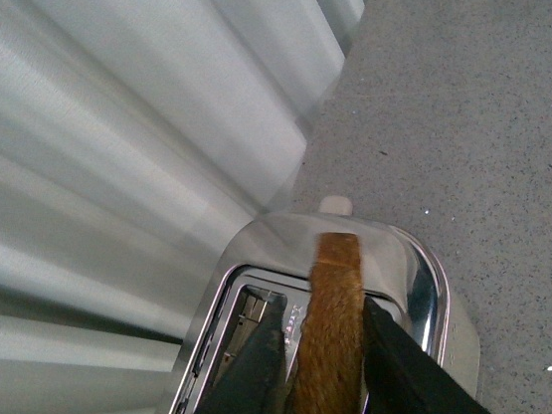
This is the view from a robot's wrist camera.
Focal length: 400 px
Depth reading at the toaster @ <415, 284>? Approx. 19.4 centimetres
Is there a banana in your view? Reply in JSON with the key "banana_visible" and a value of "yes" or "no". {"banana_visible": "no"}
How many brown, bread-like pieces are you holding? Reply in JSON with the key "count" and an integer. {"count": 1}
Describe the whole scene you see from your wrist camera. A shiny metal appliance that looks like a toaster sits on a speckled grey surface, next to a pale, ridged backdrop. A brown, bread-like piece is held above its top between dark, blurry gripper fingers.
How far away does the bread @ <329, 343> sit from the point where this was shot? Approx. 8.9 centimetres
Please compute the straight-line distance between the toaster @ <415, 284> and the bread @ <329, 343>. Approx. 12.0 centimetres
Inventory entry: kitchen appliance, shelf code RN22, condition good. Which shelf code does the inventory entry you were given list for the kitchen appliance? Shelf code RN22
